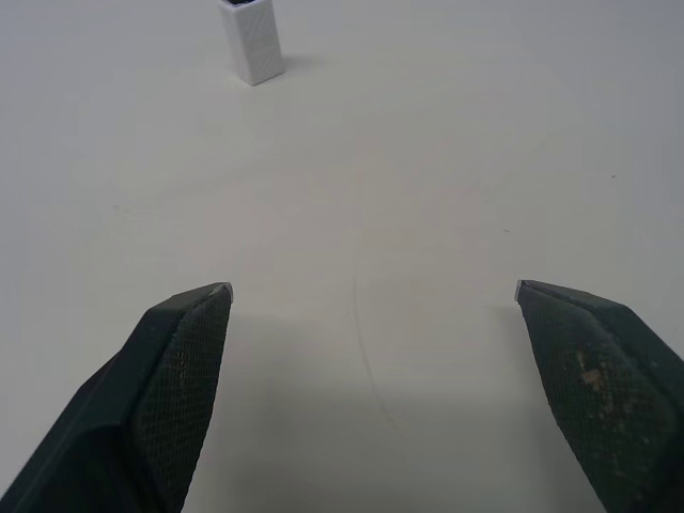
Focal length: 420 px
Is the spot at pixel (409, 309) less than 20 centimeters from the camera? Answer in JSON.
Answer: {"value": true}
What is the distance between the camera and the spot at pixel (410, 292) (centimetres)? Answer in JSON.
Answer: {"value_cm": 12.6}
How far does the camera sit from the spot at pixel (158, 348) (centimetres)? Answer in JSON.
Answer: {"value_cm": 6.6}
